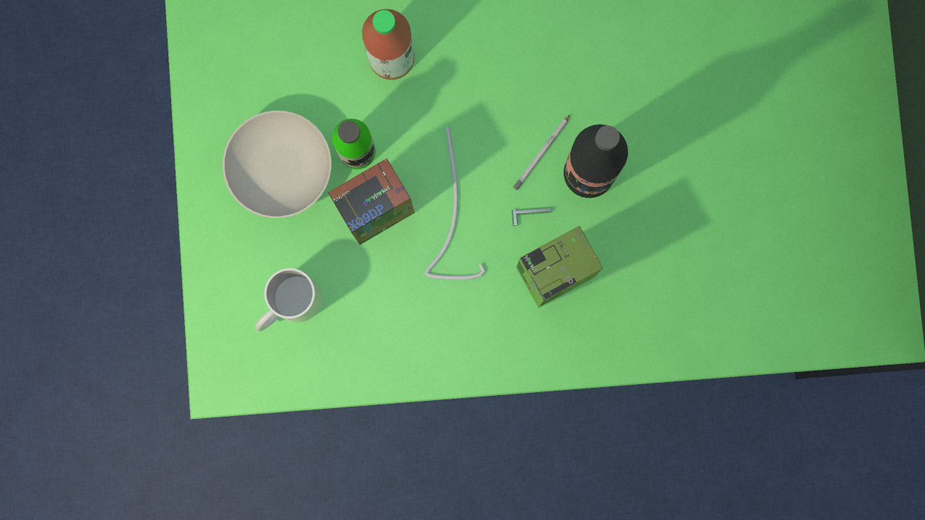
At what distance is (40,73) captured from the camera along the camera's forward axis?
318.5 cm

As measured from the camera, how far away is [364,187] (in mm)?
2094

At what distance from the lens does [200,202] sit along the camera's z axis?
225.5 cm

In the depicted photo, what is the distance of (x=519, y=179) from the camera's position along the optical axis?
2.249m

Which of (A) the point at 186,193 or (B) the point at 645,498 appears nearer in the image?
(A) the point at 186,193

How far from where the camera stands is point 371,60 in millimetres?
2194

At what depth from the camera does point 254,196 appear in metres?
2.240

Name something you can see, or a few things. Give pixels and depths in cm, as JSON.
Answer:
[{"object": "bottle", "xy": [388, 43], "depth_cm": 209.8}, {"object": "mug", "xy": [290, 297], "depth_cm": 223.7}]

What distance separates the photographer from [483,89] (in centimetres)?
227.0

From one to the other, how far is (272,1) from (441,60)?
270mm

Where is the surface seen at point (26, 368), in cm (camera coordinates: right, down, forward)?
(-89.4, 22.3, 312.7)

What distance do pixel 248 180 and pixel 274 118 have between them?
101mm

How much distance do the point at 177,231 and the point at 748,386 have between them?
1216 millimetres

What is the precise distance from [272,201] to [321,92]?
180 mm

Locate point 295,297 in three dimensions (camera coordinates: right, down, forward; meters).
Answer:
(-0.245, 0.055, 2.237)

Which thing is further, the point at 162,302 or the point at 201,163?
the point at 162,302

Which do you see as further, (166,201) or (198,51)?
(166,201)

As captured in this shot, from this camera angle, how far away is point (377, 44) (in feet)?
6.898
